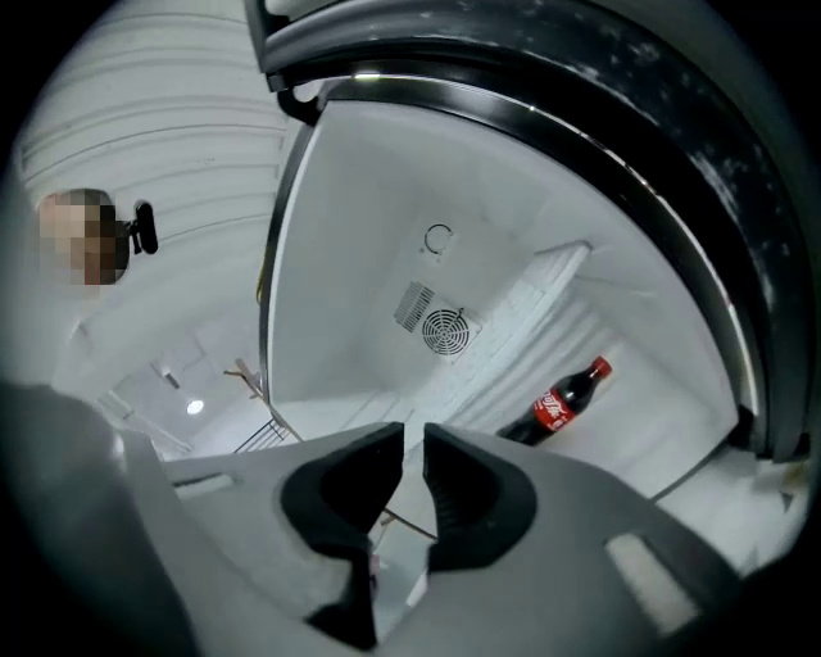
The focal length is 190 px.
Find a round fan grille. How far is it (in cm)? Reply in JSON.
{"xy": [444, 332], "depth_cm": 32.7}
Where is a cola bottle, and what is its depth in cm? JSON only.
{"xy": [565, 398], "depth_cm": 23.1}
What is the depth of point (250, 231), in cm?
134.3
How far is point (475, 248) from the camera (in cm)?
27.1
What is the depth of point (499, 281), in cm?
27.0
